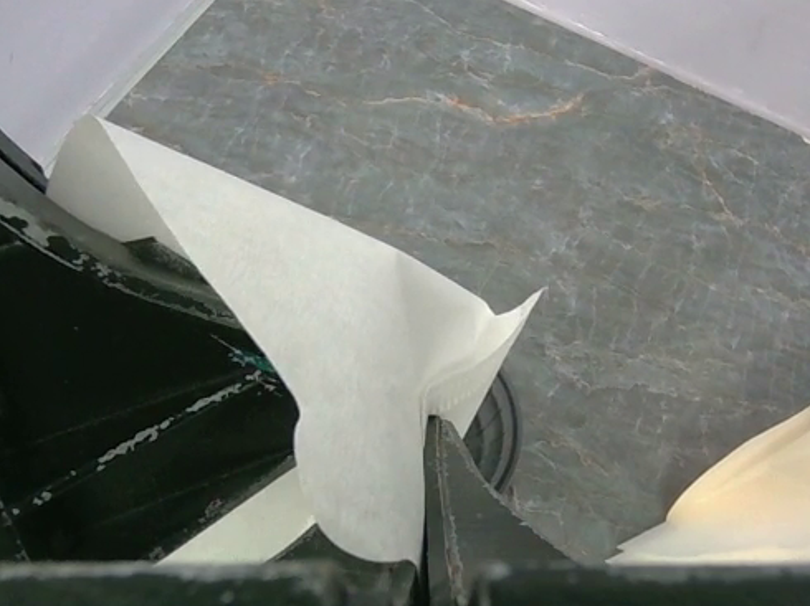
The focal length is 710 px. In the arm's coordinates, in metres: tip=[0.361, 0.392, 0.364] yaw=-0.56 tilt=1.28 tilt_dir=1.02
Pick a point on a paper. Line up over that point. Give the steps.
Paper: at (385, 345)
Where the gripper would land: (423, 435)
Gap right in the image ≈ -0.005 m
Gap up in the image ≈ 0.008 m
Image right, in the arm's axes = (cos(yaw), sin(yaw)) = (cos(-0.56), sin(-0.56)) = (0.847, -0.531)
Image up, in the arm's axes = (-sin(yaw), cos(yaw)) = (0.531, 0.847)
Move = gap right · image right + gap up · image up = -0.005 · (0.847, -0.531) + 0.008 · (0.531, 0.847) = (0.000, 0.009) m
New position = tip + move = (0.361, 0.392) + (0.000, 0.009) = (0.361, 0.401) m
Distance to move = √(0.000² + 0.009²) = 0.009 m
Lined up already (within 0.02 m)? 0.009 < 0.02, so yes
